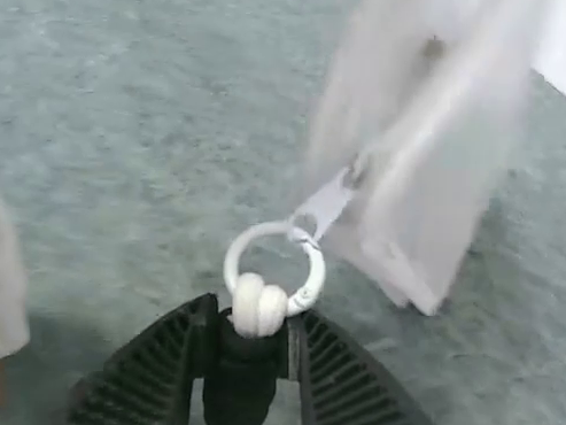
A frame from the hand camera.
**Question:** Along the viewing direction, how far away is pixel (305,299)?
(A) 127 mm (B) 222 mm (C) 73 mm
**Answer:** (A)

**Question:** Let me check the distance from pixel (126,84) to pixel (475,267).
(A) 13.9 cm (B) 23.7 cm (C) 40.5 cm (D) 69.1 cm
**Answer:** (B)

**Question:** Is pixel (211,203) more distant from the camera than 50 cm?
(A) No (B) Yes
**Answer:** (A)

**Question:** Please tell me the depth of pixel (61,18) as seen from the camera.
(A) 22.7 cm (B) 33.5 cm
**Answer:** (B)

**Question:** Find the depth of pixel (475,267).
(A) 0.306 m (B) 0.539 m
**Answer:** (A)

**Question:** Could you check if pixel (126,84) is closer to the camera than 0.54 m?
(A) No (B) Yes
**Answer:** (B)

